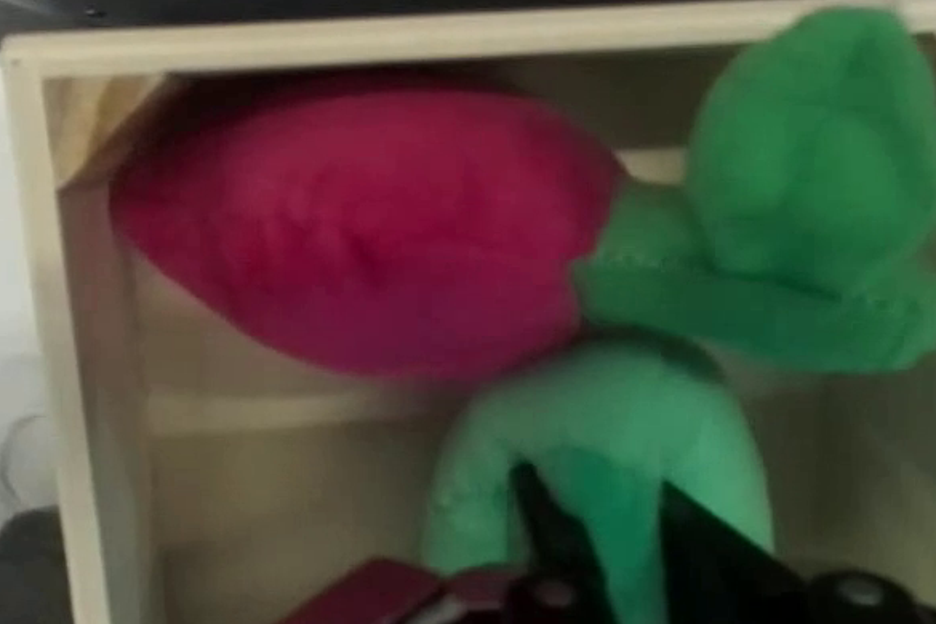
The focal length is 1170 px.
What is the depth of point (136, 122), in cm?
15.4
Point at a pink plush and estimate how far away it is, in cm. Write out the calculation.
Position in the image: (359, 204)
Edge pixels: (144, 152), (569, 273)
Span in the image = √((569 − 144)² + (273 − 152)²) = 442 px
Physical span ≈ 6.3 cm
Depth = focal length × physical span ÷ span in the image = 1170 × 6.3 ÷ 442 = 16.7 cm
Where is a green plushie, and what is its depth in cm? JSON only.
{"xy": [621, 415], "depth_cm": 16.2}
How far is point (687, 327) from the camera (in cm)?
15.5
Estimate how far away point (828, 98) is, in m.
0.134
